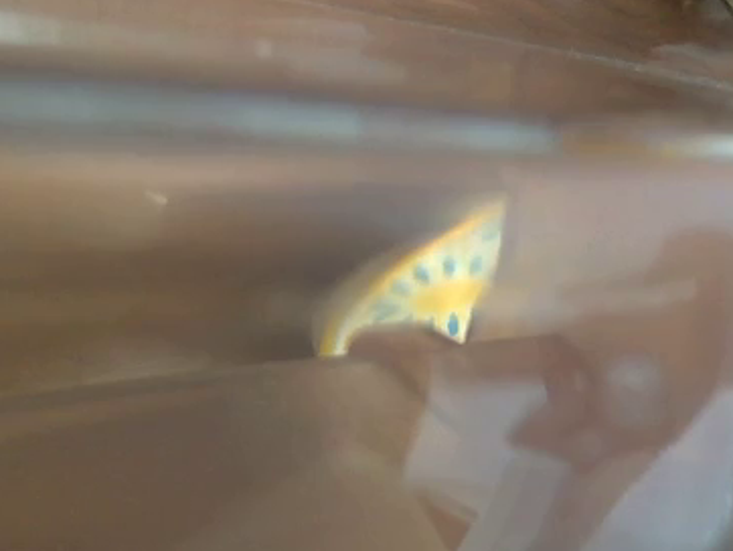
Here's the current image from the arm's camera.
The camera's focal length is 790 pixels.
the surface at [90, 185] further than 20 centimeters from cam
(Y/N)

N

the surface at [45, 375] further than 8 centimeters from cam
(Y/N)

Y

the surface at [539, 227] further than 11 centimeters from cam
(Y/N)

Y

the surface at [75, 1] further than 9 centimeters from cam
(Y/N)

Y

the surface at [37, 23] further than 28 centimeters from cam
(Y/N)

N

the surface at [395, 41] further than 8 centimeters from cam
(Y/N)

Y

